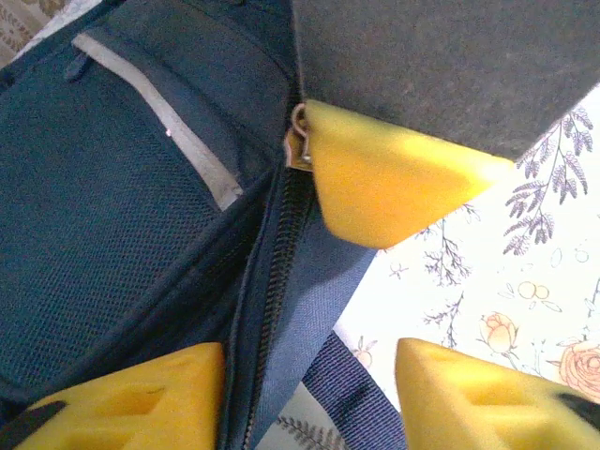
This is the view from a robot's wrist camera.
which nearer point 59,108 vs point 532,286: point 532,286
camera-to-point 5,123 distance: 21.5 cm
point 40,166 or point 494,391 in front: point 494,391
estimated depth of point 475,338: 17.4 cm
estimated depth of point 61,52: 23.6 cm
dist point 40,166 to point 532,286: 25.8 cm
